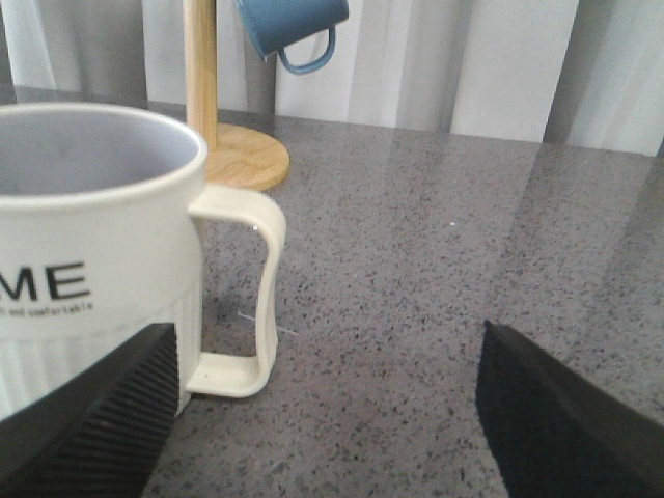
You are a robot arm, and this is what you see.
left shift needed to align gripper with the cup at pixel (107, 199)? yes
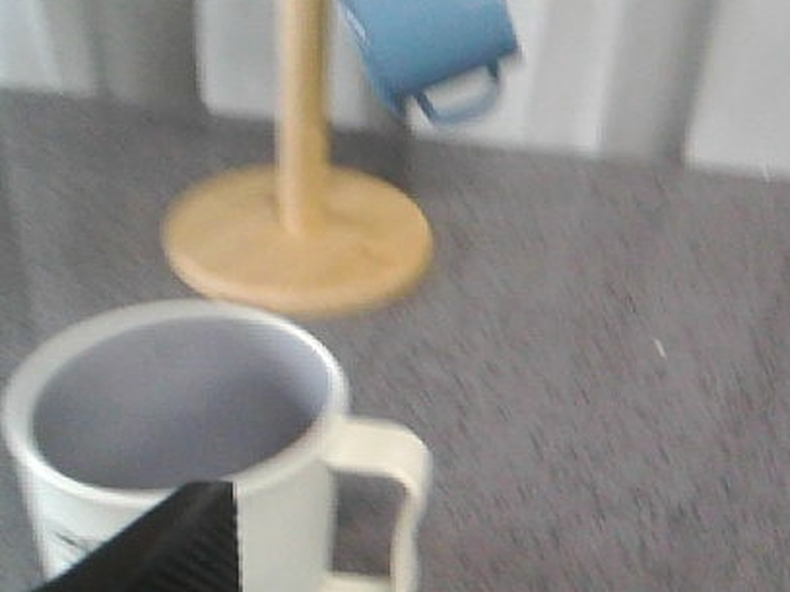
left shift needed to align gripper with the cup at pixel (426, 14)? yes
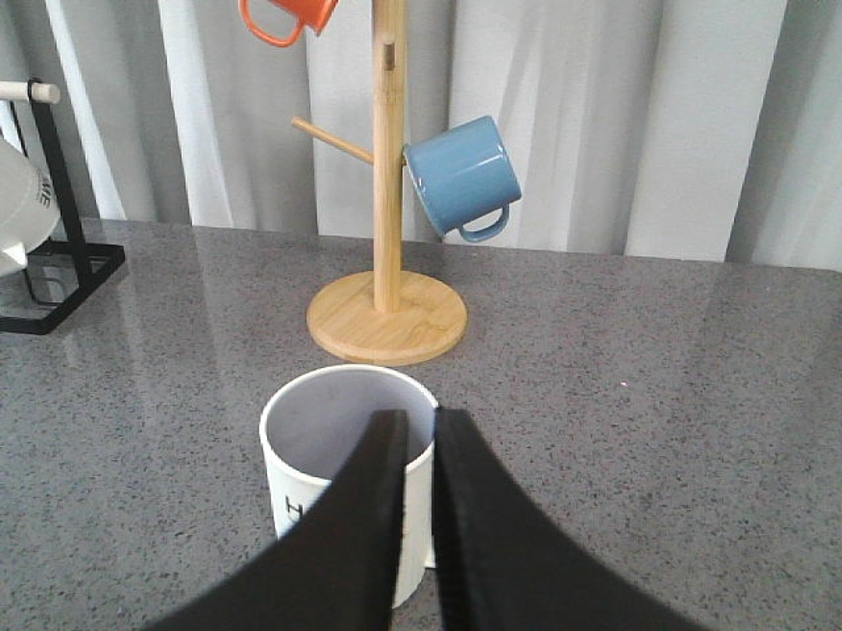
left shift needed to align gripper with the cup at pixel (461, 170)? no
